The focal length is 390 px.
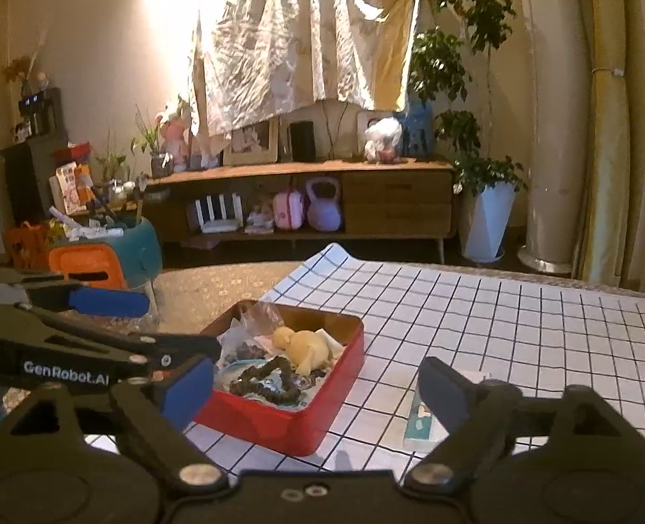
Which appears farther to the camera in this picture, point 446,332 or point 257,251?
point 257,251

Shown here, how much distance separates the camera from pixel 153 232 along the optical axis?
2.306 feet

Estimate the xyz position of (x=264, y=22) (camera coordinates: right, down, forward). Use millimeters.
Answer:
(-293, -1220, 1724)

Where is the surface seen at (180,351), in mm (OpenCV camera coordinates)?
(-65, 41, 170)

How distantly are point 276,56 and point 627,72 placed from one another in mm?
1631

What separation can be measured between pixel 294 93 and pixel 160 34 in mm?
956

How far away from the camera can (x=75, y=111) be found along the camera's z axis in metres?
2.21

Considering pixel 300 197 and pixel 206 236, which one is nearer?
pixel 300 197

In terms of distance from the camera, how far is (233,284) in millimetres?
733

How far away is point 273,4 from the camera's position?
5.483 ft

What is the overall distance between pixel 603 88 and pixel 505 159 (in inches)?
25.25

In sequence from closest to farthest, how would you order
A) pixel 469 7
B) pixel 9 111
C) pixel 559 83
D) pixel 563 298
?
pixel 563 298 → pixel 559 83 → pixel 469 7 → pixel 9 111

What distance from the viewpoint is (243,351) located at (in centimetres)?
44.2

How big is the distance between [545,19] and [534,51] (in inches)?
6.70

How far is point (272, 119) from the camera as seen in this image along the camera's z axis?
2003 millimetres

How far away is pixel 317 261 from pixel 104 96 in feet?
7.38

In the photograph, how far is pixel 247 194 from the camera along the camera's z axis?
2037 mm

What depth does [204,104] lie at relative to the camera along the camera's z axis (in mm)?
1946

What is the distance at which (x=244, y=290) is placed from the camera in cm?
70.9

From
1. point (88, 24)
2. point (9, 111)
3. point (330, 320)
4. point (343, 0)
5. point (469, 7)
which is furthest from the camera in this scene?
point (9, 111)

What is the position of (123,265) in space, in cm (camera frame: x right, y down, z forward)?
(-33.4, 0.4, 60.2)

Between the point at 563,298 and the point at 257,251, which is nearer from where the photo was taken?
the point at 563,298

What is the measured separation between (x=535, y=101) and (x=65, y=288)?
1858mm
